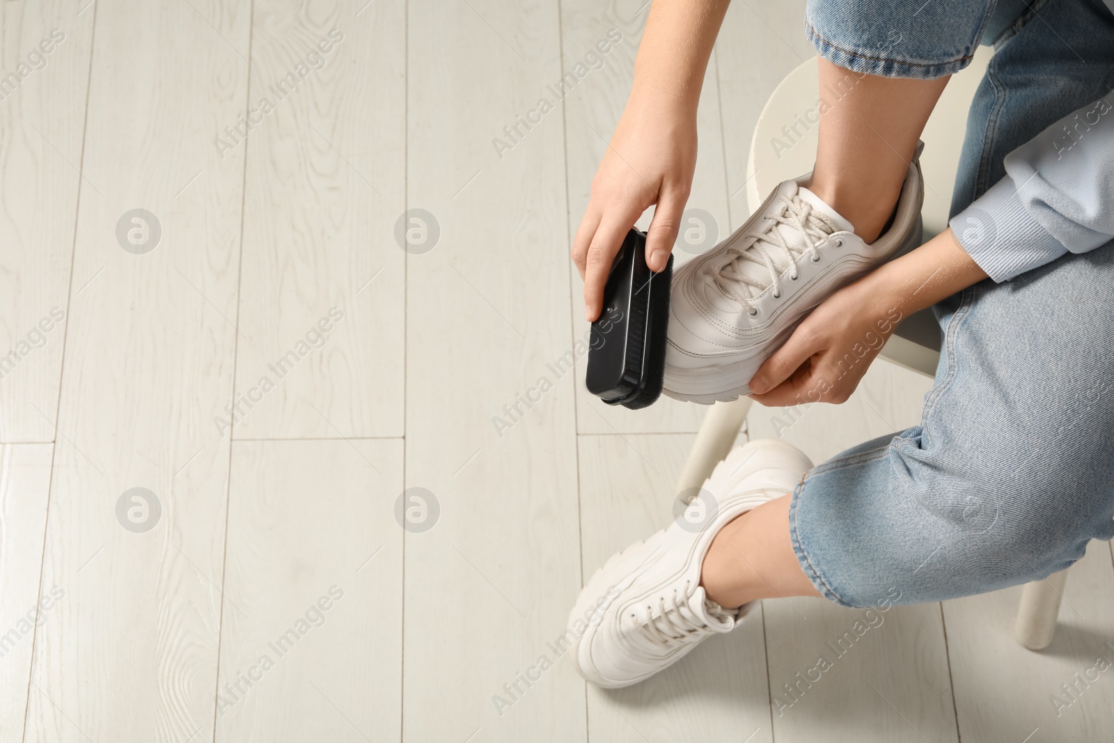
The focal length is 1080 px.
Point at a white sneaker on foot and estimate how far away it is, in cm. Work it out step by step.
Location: (771, 285)
Edge pixels: (666, 368), (918, 167)
Apparent size = sqrt((918 - 666)**2 + (368 - 167)**2) = 322 px
Physical size ~ 25.2 cm
Distance from the camera = focal length * physical size / apparent size = 1080 * 25.2 / 322 = 84.5 cm
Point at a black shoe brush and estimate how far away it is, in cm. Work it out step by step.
Location: (632, 330)
Edge pixels: (623, 406), (640, 232)
Apparent size = sqrt((640 - 623)**2 + (406 - 232)**2) = 175 px
Physical size ~ 13.4 cm
Distance from the camera = focal length * physical size / apparent size = 1080 * 13.4 / 175 = 82.7 cm
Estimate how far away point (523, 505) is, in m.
1.232
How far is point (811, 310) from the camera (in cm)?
87.3
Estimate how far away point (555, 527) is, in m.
1.225
